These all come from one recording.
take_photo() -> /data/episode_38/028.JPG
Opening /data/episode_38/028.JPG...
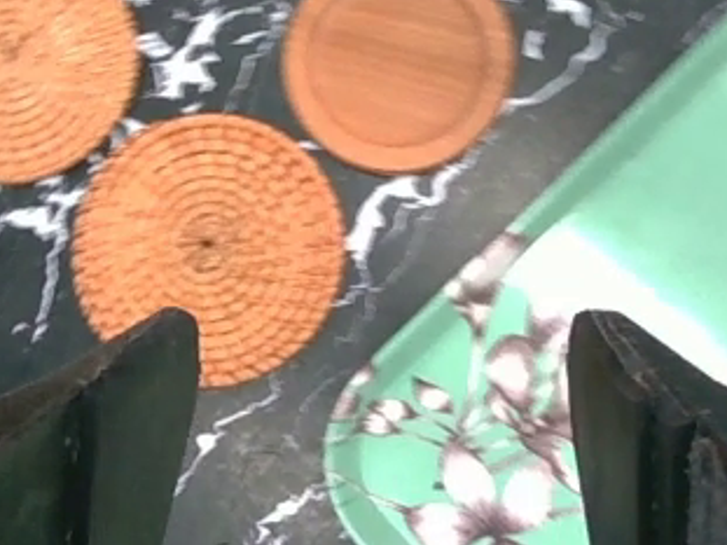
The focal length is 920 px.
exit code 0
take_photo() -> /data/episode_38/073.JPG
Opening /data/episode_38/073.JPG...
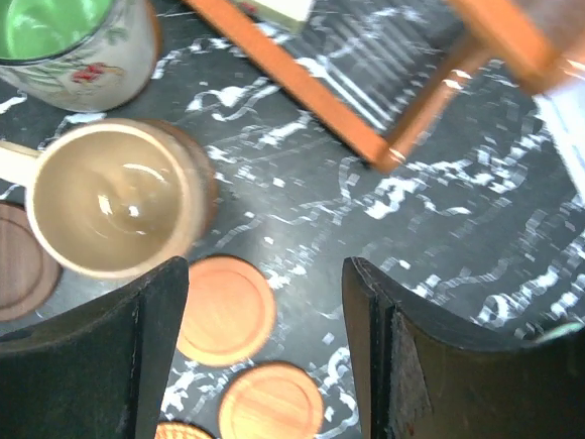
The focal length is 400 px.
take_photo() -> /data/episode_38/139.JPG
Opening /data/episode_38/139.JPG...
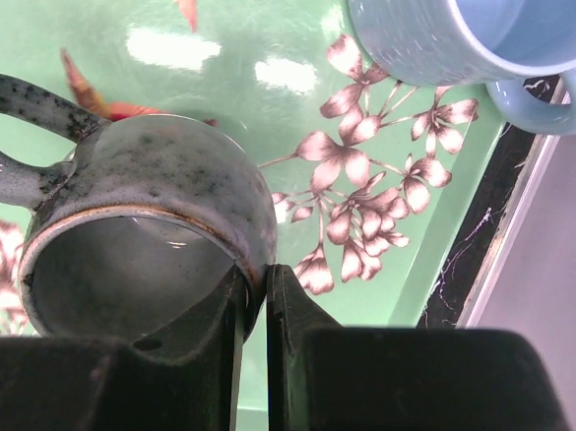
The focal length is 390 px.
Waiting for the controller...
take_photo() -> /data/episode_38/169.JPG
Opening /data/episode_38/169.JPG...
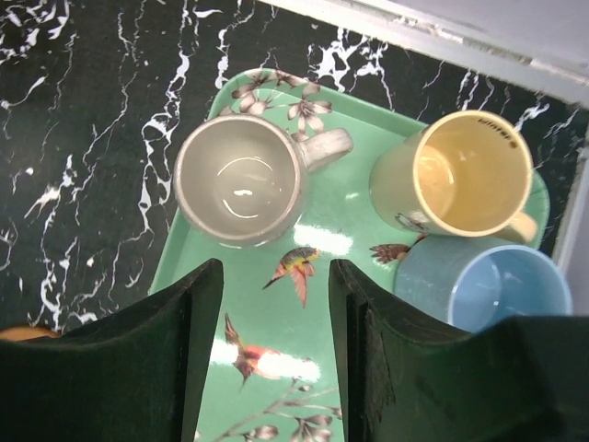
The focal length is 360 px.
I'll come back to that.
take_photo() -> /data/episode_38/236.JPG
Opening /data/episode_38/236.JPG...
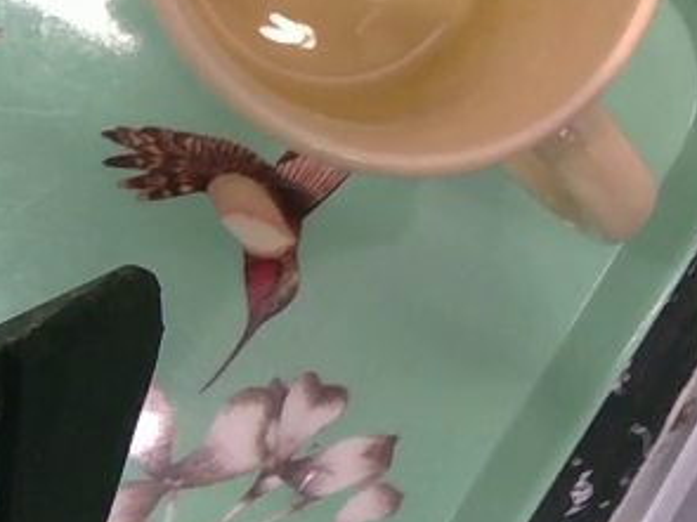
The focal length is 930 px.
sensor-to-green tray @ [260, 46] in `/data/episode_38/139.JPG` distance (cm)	20.7
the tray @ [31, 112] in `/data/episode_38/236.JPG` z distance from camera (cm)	21.7
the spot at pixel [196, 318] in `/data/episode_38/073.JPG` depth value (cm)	31.8
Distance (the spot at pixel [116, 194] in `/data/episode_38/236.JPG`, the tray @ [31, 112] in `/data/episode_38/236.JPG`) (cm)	2.6
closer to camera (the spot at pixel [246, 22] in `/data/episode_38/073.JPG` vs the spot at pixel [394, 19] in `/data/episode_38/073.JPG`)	spot at pixel [246, 22] in `/data/episode_38/073.JPG`
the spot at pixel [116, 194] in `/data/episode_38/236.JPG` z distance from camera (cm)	22.5
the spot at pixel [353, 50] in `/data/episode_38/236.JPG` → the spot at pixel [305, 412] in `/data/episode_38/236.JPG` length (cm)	9.3
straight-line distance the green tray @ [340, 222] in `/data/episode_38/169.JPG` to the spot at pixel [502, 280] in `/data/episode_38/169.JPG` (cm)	15.1
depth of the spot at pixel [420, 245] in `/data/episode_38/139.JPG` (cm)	26.6
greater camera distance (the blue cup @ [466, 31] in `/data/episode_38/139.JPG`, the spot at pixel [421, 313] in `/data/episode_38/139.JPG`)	spot at pixel [421, 313] in `/data/episode_38/139.JPG`
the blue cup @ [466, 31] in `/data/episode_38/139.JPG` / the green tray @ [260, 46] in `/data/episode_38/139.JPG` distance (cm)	10.7
